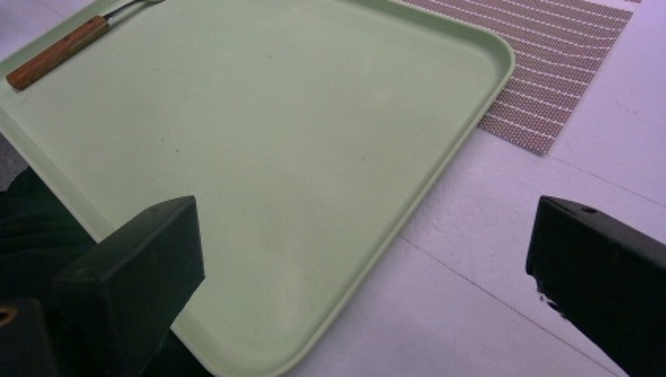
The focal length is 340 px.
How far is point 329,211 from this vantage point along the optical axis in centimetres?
19.9

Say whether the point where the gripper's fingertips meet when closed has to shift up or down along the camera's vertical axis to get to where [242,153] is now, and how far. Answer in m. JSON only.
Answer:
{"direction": "up", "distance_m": 0.030}

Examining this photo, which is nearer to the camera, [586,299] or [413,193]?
[586,299]

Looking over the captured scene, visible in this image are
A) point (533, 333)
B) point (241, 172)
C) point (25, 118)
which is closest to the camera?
point (533, 333)

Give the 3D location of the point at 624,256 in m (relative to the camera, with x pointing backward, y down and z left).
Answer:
(-0.067, 0.014, -0.058)

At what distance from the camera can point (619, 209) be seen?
0.583 ft

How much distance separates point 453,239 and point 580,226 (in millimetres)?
108

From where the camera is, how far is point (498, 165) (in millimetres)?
200

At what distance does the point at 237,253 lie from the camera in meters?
0.194

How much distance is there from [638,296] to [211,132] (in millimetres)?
237

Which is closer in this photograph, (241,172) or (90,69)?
(241,172)

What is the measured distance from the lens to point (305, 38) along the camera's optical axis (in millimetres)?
279

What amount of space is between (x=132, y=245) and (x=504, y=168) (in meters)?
0.194

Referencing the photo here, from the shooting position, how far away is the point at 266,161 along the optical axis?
223 millimetres

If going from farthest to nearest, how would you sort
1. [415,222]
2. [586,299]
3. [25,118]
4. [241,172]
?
1. [25,118]
2. [241,172]
3. [415,222]
4. [586,299]

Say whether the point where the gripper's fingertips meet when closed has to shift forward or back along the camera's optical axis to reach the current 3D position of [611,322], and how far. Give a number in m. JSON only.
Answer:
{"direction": "back", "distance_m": 0.042}

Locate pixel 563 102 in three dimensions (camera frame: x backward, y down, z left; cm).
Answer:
(-21.4, -5.4, -14.6)

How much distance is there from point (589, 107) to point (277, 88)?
8.17 inches

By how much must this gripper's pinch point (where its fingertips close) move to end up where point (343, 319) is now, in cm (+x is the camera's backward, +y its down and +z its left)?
(-5.8, 5.9, 0.3)

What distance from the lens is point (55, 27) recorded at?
1.070ft

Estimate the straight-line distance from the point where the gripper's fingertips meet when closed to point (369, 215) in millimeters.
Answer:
83

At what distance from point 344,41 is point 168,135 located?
15.2cm

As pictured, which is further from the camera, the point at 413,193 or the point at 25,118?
the point at 25,118

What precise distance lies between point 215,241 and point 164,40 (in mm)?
215

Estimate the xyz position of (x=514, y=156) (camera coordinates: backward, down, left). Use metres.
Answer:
(-0.202, -0.019, -0.108)

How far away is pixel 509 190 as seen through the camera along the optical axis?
7.54 inches

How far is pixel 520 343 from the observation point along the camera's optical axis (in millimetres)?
155
